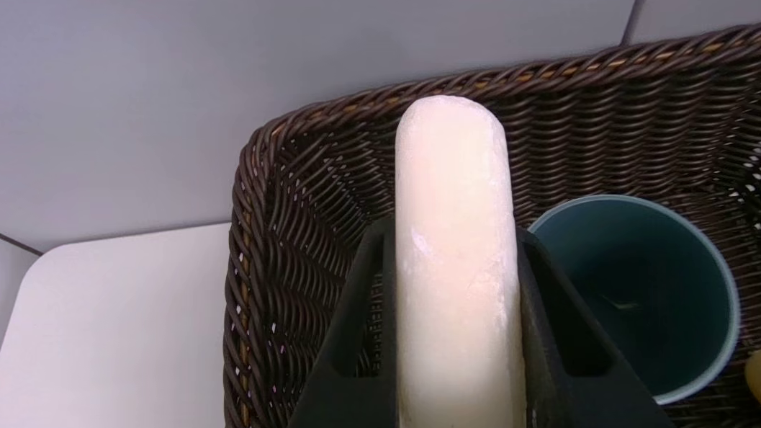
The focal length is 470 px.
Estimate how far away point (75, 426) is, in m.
0.28
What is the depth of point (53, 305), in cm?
32.1
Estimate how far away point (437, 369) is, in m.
0.14
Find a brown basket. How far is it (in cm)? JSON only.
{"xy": [711, 123], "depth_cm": 23.7}
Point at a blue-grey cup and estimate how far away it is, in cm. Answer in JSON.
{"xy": [644, 267], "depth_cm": 19.1}
